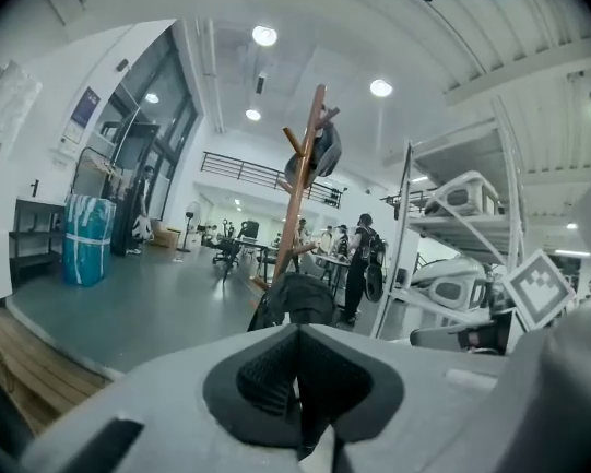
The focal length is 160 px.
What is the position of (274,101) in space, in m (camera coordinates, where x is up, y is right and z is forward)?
(4.331, -0.662, 4.441)

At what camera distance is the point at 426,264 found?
763 mm

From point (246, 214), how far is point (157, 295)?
5.355 meters

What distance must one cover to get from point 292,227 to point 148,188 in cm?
468.2

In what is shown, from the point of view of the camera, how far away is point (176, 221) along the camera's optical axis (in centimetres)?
465.5

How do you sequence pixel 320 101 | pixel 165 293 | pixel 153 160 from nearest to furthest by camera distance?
1. pixel 320 101
2. pixel 165 293
3. pixel 153 160

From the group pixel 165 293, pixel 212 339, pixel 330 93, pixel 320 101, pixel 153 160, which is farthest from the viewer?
pixel 330 93

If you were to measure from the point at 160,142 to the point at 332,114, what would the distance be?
4.568 meters

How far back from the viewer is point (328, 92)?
3.845 metres

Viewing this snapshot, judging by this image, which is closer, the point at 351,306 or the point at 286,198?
the point at 351,306

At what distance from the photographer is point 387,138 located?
15.700 feet

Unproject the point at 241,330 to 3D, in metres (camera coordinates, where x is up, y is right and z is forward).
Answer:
(-0.887, -0.510, 1.386)

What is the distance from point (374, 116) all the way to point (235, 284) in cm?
588.9

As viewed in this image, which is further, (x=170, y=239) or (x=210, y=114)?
(x=210, y=114)

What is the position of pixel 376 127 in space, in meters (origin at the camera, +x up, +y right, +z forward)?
(3.589, 2.608, 4.538)

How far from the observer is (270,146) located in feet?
19.831

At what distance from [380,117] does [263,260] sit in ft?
17.533

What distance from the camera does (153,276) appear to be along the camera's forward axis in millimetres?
1843

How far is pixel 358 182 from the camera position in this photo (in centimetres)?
700.8

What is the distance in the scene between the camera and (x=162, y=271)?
2.139 meters

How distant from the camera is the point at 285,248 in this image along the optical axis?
44.1 cm

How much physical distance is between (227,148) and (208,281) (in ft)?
17.609
